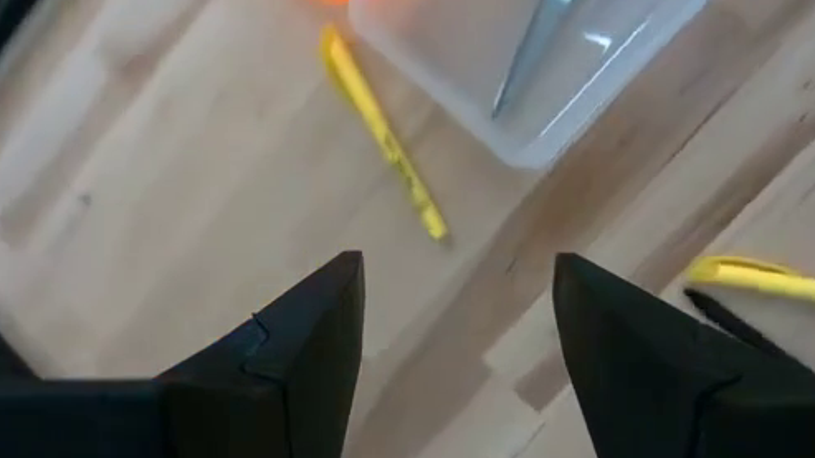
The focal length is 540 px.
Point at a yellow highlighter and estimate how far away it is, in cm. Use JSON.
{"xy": [346, 76], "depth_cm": 30.8}
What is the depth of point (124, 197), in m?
0.34
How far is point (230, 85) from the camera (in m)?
0.33
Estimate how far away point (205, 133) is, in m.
0.33
